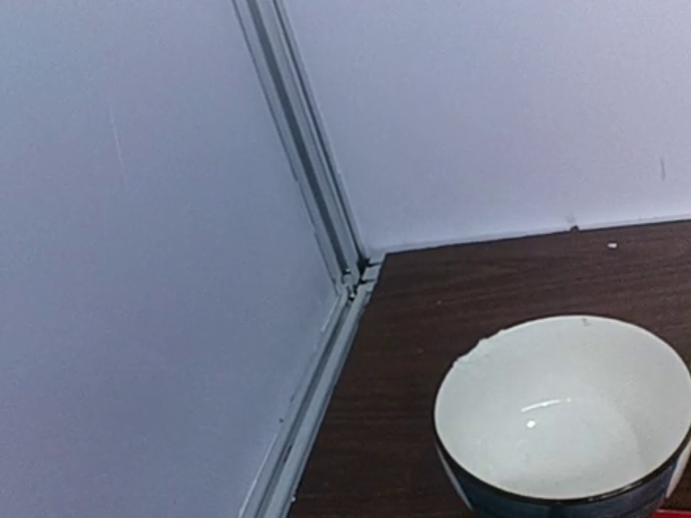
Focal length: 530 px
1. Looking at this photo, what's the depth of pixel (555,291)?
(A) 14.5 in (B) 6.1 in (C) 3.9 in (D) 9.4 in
(A) 14.5 in
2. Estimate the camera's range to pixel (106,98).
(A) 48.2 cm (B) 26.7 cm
(B) 26.7 cm
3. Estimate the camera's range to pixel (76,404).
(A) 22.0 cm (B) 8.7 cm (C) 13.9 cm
(A) 22.0 cm
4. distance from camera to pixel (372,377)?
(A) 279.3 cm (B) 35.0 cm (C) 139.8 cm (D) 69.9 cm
(B) 35.0 cm
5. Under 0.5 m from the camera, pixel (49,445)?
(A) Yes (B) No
(A) Yes
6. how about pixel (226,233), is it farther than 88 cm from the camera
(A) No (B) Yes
(A) No
